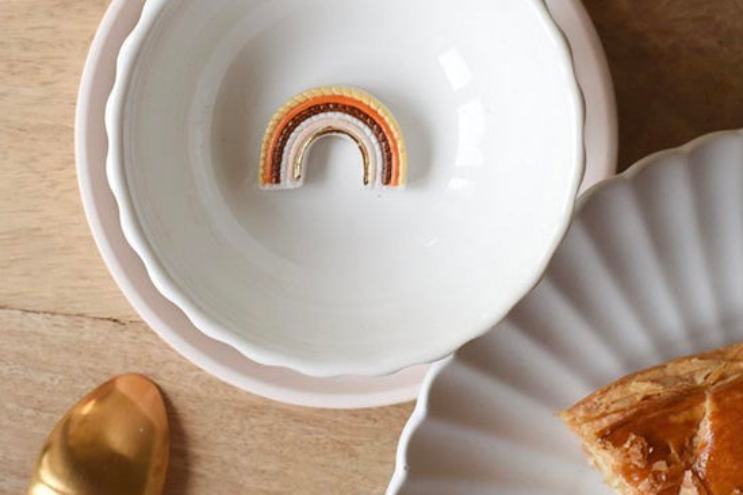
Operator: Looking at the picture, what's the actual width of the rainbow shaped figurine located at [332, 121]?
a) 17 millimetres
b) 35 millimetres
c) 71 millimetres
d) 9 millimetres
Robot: b
